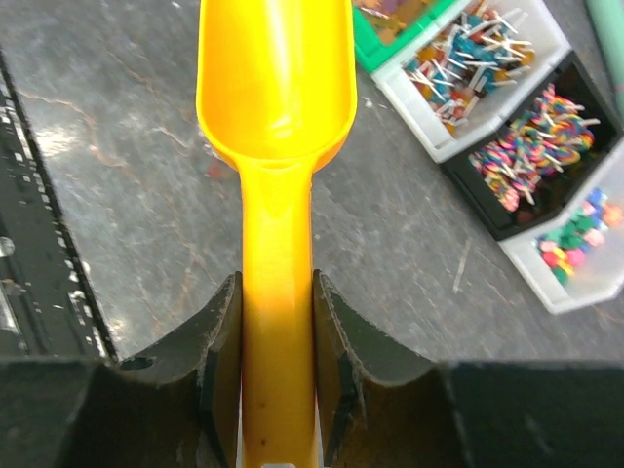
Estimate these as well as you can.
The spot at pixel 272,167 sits 14cm from the camera.
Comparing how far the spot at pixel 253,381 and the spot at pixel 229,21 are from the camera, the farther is the spot at pixel 229,21.
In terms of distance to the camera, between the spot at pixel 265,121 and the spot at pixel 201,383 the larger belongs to the spot at pixel 265,121.
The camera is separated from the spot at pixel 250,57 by 17cm.
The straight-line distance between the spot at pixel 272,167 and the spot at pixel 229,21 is 8cm.
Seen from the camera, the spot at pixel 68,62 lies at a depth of 37cm.
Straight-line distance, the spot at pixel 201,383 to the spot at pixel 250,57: 15cm.
